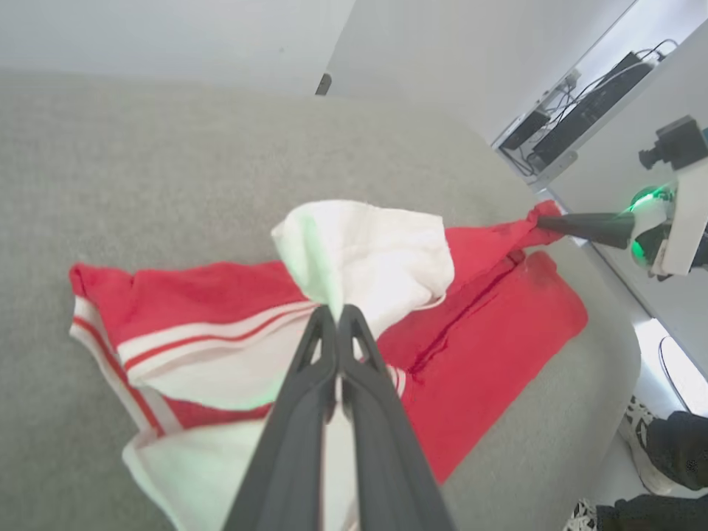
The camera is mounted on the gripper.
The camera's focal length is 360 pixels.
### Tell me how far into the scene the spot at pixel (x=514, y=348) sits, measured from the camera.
33.2 centimeters

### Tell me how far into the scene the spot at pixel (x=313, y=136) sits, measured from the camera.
38.5 centimeters

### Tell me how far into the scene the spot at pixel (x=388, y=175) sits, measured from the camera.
41.0 centimeters

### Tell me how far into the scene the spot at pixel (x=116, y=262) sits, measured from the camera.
20.5 centimeters

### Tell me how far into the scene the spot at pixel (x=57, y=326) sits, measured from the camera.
17.3 centimeters

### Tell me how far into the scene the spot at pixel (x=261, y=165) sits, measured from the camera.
31.8 centimeters

